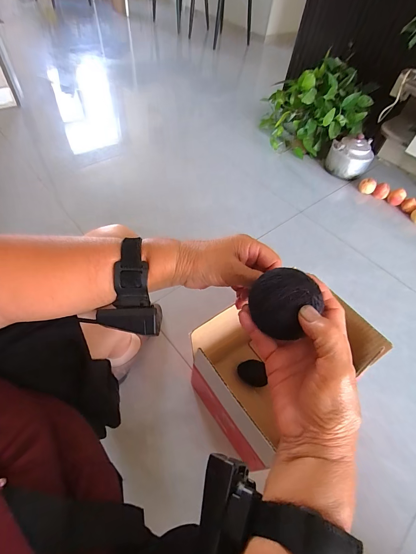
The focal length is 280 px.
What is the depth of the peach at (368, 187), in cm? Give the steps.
Endpoints: (357, 186), (376, 186)
Real size ~ 8.9 cm
Size in pixels = 376 - 357 = 19 px
Depth = focal length * real size / size in pixels = 280 * 8.9 / 19 = 131.2 cm
